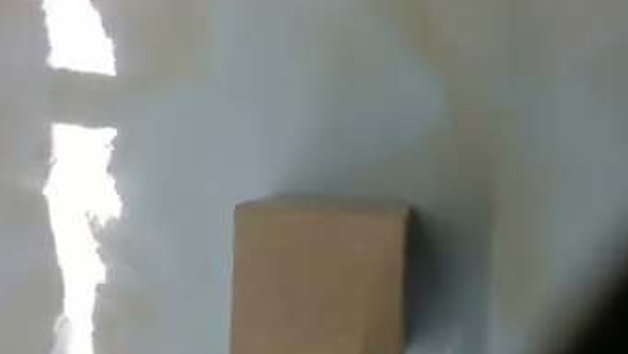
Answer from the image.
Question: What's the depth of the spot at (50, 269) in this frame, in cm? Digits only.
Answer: 36.2

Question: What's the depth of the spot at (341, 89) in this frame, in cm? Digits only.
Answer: 33.8

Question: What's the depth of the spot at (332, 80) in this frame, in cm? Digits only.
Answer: 33.9

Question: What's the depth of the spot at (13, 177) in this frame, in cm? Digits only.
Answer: 36.3

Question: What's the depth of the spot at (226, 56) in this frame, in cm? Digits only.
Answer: 34.6

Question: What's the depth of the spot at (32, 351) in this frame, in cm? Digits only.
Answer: 36.4

